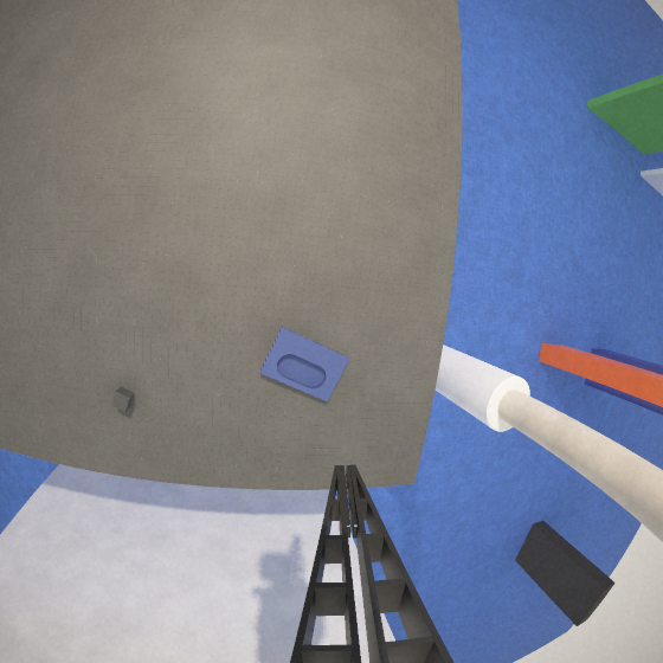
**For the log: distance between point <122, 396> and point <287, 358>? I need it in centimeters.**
20.5

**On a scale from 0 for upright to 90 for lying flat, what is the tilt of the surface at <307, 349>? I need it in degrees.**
90

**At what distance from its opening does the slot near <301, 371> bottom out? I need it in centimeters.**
1.0

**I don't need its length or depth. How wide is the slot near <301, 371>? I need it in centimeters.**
2.9

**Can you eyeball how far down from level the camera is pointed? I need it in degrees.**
75

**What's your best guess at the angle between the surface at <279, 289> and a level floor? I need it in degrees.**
0

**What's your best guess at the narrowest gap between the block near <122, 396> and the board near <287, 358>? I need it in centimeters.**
16.2

